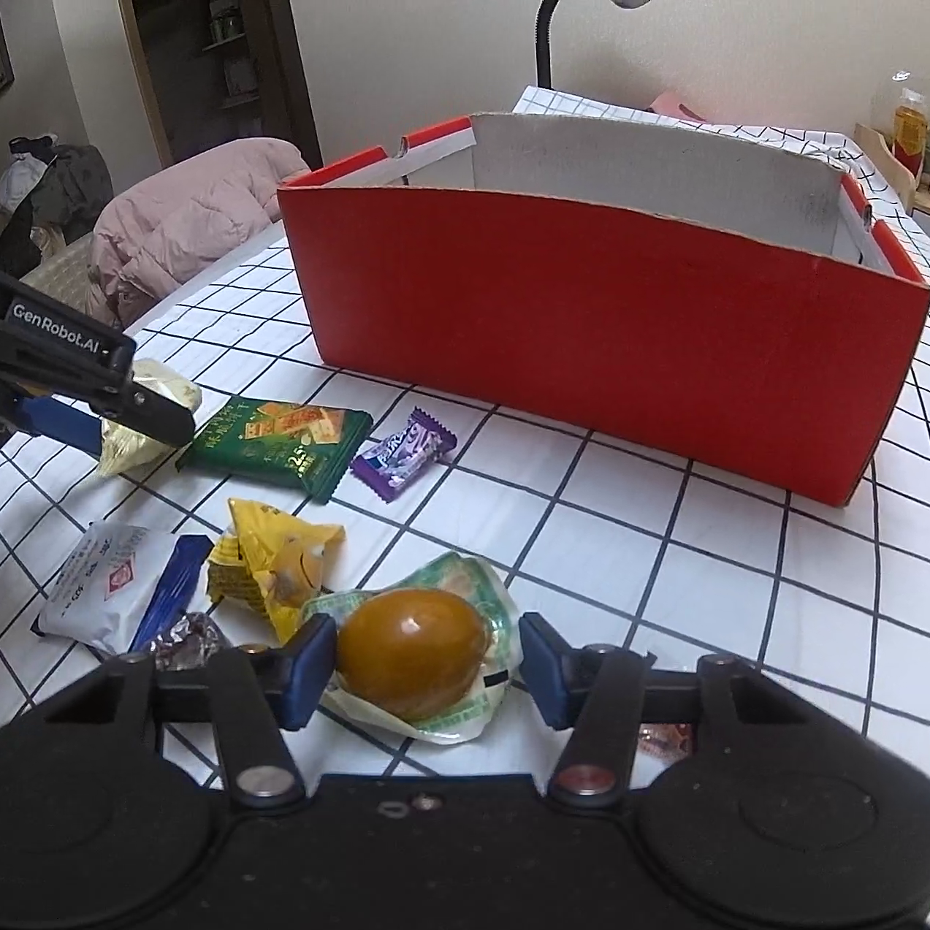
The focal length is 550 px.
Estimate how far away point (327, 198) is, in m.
0.21
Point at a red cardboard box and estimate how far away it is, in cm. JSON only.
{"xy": [594, 322], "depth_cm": 19.4}
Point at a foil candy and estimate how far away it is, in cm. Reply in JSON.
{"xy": [188, 640], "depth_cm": 15.3}
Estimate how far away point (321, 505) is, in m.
0.23
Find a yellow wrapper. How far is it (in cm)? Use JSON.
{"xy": [276, 563], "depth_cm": 16.3}
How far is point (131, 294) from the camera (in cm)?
94.4
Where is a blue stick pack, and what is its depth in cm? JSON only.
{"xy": [170, 596], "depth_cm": 19.0}
